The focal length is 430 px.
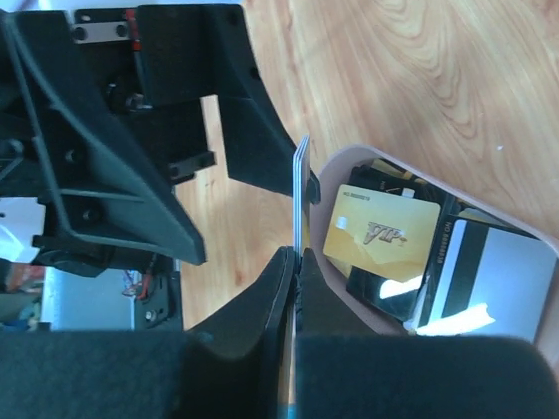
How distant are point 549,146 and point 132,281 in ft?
1.795

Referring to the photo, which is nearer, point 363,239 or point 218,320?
point 218,320

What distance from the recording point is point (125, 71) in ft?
0.714

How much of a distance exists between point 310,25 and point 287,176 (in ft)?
0.850

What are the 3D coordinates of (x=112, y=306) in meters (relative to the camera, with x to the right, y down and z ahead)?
(-0.253, 0.148, 0.681)

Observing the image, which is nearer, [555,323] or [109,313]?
[555,323]

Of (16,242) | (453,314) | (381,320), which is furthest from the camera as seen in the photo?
(16,242)

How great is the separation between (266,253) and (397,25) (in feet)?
0.765

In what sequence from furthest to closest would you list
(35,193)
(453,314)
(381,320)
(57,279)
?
(57,279) → (35,193) → (381,320) → (453,314)

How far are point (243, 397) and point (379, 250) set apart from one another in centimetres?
24.2

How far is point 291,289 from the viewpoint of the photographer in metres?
0.105

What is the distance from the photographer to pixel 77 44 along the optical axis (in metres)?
0.189

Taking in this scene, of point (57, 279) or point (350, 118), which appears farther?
point (57, 279)

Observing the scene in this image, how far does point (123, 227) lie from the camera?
0.680ft

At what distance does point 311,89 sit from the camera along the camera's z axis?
1.336ft

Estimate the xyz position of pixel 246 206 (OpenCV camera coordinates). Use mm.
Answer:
(-33, -3, 456)

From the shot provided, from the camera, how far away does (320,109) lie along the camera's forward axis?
39.2 centimetres

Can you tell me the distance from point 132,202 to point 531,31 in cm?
25.2

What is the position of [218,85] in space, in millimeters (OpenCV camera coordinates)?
(-34, -71, 246)

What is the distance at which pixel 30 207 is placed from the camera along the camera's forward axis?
469 millimetres

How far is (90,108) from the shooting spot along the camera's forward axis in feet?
0.604

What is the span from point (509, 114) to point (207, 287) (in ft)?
1.160

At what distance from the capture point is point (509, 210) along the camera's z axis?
245 mm
